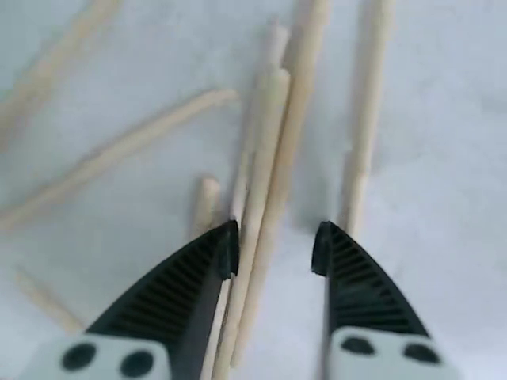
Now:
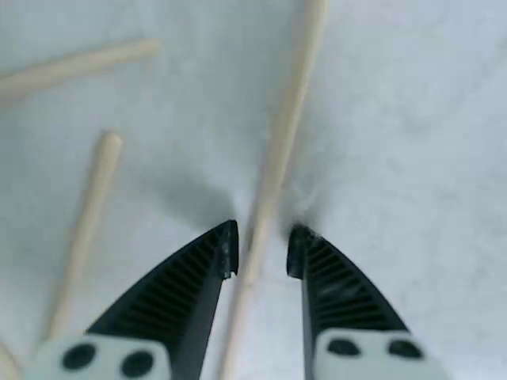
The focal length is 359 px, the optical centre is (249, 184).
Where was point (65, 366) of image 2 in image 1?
on the gripper
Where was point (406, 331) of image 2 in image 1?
on the gripper
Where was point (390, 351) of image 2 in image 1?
on the gripper
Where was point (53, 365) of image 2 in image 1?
on the gripper
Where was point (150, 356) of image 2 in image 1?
on the gripper
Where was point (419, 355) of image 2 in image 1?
on the gripper
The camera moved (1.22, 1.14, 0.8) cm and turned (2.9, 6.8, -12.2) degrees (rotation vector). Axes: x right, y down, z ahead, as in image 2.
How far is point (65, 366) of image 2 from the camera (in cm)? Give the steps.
In image 1: it moves with the camera, so can't triangulate
Estimated depth ≈ 7.1 cm
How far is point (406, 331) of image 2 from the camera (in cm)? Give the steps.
In image 1: it moves with the camera, so can't triangulate
Estimated depth ≈ 8.2 cm
